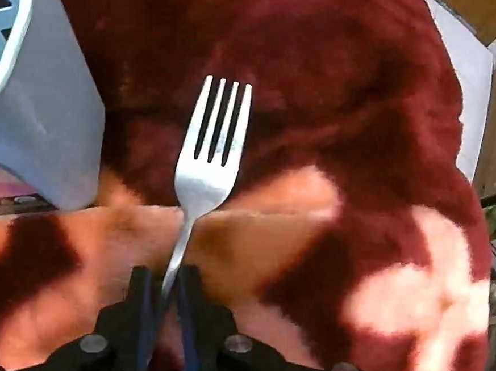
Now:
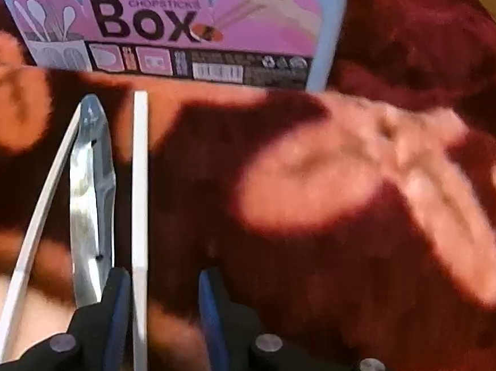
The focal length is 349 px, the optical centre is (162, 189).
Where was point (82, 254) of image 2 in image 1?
out of view
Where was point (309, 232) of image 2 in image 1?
out of view
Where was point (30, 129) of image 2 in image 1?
out of view
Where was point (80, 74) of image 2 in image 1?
out of view
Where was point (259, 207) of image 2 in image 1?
out of view
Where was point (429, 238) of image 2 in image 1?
out of view
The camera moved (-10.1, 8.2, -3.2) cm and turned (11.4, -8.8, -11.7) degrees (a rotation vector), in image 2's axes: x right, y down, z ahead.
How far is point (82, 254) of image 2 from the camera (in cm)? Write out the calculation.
Match in image 1: out of view, so can't triangulate
Estimated depth ≈ 13.6 cm
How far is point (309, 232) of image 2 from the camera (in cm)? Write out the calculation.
Match in image 1: out of view, so can't triangulate
Estimated depth ≈ 12.8 cm
